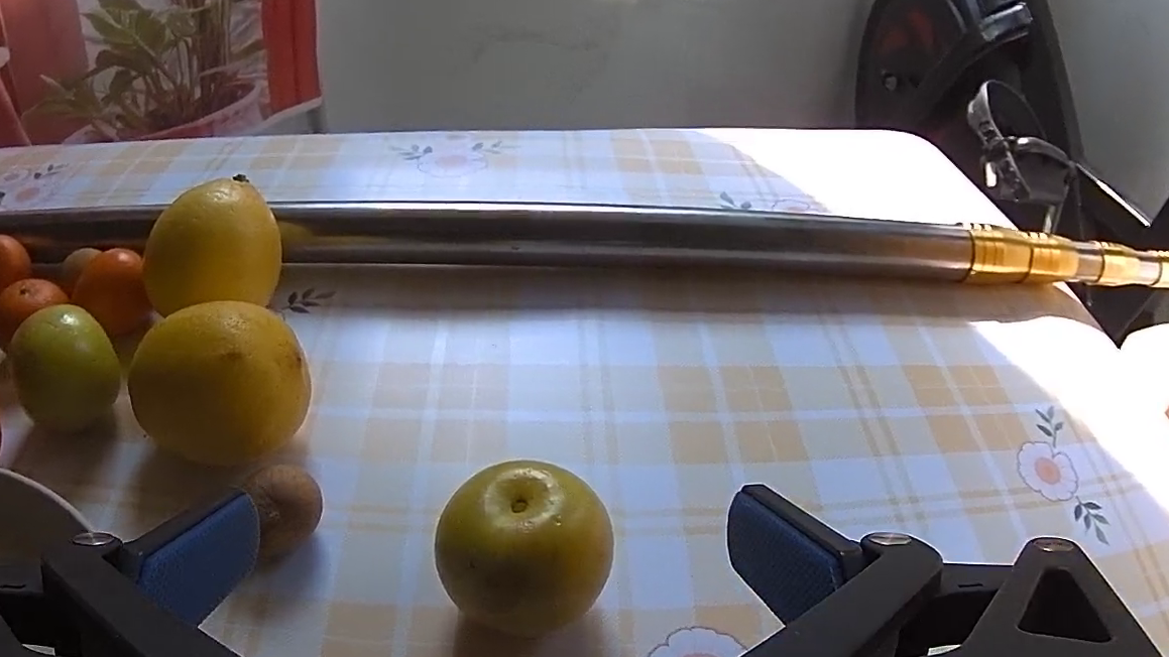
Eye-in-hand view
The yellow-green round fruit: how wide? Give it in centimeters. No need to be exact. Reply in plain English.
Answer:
Side to side, the width of the yellow-green round fruit is about 5 centimeters.
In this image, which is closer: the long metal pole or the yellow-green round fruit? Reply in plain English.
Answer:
In the comparison between the long metal pole and the yellow-green round fruit, the closer to the camera is the yellow-green round fruit.
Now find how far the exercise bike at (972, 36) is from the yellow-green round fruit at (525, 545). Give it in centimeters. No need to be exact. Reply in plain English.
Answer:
The segment joining the yellow-green round fruit and the exercise bike has a length of 100 centimeters.
